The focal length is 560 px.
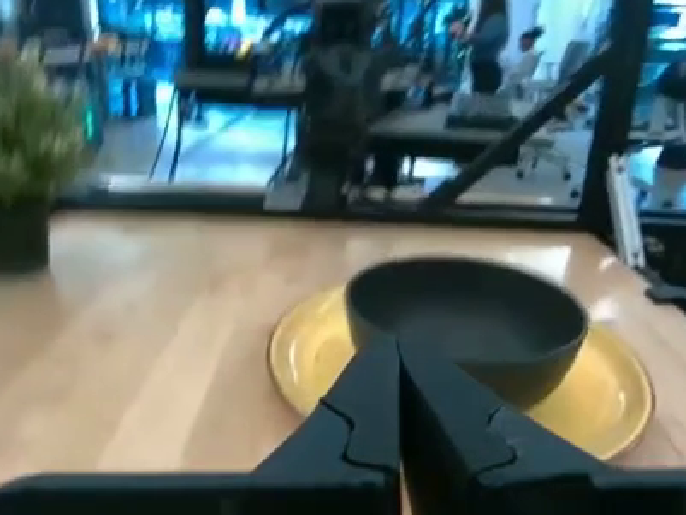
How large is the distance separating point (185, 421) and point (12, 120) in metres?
0.304

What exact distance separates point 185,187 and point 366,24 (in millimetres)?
389

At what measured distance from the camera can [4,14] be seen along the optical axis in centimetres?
363.5

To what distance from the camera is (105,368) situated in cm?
41.3

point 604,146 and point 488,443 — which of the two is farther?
point 604,146

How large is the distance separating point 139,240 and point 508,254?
43.7cm

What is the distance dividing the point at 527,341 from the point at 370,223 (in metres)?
0.389

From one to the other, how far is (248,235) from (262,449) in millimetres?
384

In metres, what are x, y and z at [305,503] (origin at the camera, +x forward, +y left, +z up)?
(0.035, 0.002, -0.016)

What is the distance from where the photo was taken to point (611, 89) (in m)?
0.669

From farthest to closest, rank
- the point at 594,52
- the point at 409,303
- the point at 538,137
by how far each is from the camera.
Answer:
the point at 538,137 → the point at 594,52 → the point at 409,303

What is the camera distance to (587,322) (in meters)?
0.326

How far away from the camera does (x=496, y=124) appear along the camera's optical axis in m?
1.047

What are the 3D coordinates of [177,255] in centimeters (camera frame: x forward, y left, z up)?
(62.0, 18.5, 0.2)

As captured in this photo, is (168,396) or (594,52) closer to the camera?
(168,396)

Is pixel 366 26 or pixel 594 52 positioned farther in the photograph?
pixel 594 52

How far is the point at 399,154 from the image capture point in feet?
3.591

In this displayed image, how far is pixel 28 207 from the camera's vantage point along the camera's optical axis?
521 millimetres

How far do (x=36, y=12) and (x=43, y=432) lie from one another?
426.1cm

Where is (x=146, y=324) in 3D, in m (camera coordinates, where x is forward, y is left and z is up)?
(0.474, 0.169, -0.057)

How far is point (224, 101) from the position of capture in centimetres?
113.9

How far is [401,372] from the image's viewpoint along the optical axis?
8.6cm

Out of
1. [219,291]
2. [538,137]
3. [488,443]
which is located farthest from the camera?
[538,137]
